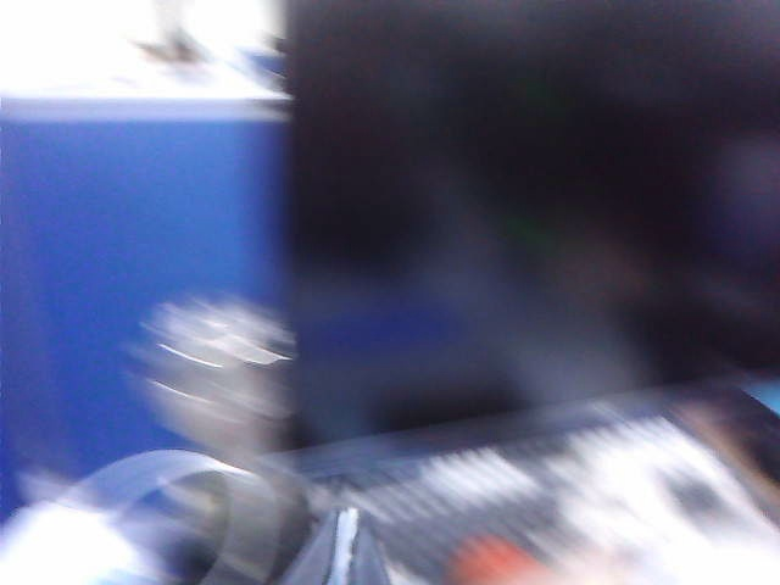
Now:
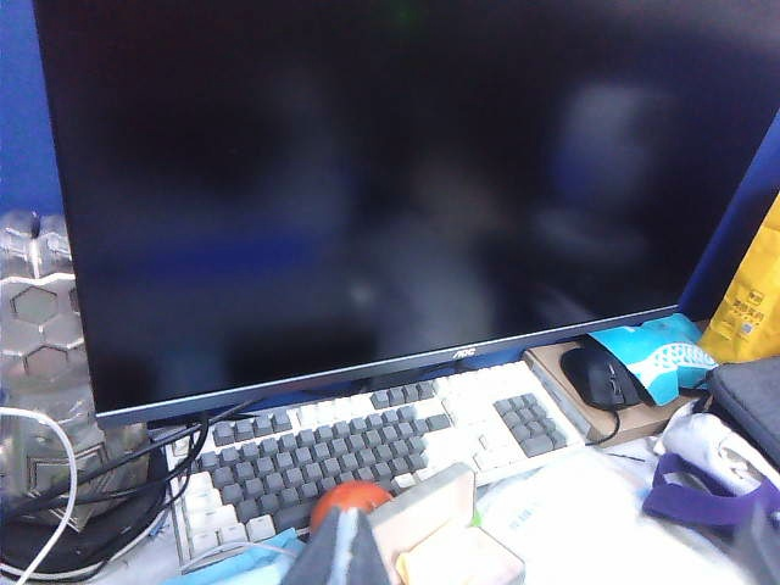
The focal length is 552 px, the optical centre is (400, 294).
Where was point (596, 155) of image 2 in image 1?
[751, 211]
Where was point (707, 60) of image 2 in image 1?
out of view
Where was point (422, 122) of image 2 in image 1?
[561, 194]
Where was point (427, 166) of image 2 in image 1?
[568, 234]
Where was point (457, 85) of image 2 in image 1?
[595, 158]
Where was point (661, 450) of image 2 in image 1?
out of view
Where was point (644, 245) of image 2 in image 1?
out of view
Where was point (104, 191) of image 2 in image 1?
[289, 275]
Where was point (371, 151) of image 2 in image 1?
[513, 225]
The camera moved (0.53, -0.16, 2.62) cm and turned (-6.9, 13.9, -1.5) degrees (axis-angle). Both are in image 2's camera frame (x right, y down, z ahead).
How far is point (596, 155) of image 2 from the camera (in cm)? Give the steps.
Same point in image 1: (751, 211)
Lens distortion: small
Corrected for the turn = (751, 211) rotated by (6.9, -13.9, 1.5) degrees = (593, 161)
Parallax in y = 161 − 155 = 6 px, too small to triangulate
Estimated depth ≈ 45.6 cm
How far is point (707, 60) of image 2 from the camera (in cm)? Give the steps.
Same point in image 1: out of view, so can't triangulate
Estimated depth ≈ 45.1 cm
